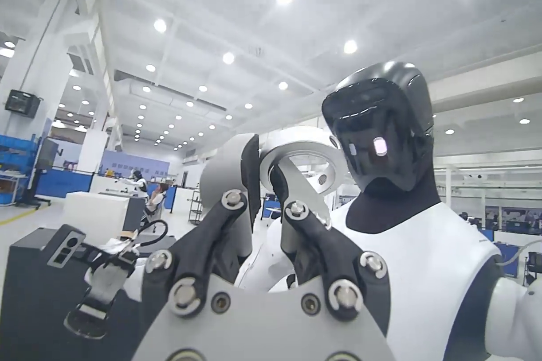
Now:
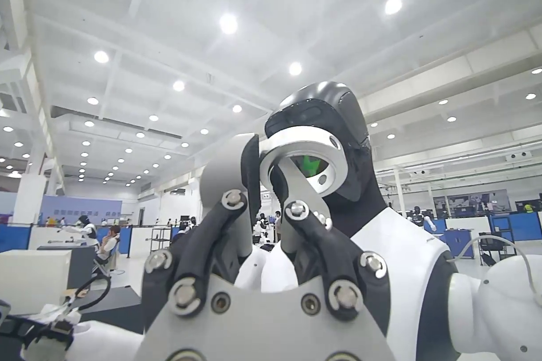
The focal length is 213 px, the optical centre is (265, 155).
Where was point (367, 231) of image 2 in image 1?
[417, 222]
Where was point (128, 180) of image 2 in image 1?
[176, 144]
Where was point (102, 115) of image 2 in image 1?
[157, 82]
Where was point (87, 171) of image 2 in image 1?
[142, 132]
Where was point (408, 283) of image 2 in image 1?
[451, 279]
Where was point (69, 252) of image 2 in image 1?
[127, 199]
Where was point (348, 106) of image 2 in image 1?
[417, 90]
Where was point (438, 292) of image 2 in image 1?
[481, 293]
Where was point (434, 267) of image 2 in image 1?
[481, 269]
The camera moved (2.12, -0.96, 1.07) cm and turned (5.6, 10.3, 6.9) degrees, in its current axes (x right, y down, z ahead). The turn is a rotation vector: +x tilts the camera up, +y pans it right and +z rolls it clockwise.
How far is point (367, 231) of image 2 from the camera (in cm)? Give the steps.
Same point in image 1: (417, 222)
Lens distortion: small
Corrected for the turn = (417, 222) rotated by (-5.6, -10.3, -6.9) degrees = (376, 222)
Shift in x = 376 - 367 = 9 px, too small to triangulate
Depth ≈ 32.7 cm
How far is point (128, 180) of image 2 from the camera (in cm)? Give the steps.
Same point in image 1: (176, 144)
Lens distortion: small
Corrected for the turn = (176, 144) rotated by (-5.6, -10.3, -6.9) degrees = (127, 179)
Shift in x = 127 - 128 = -1 px, too small to triangulate
Depth ≈ 702.2 cm
